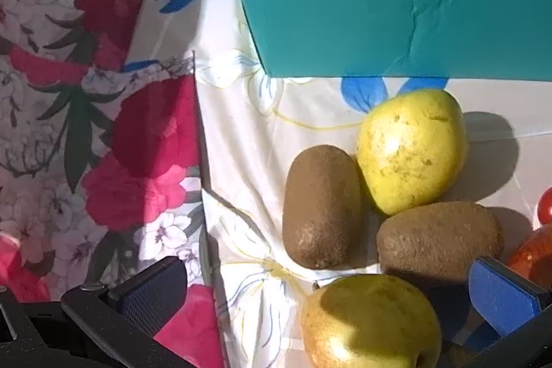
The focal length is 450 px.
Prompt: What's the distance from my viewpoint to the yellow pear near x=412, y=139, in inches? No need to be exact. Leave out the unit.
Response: 9

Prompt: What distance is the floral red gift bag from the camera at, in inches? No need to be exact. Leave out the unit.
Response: 10

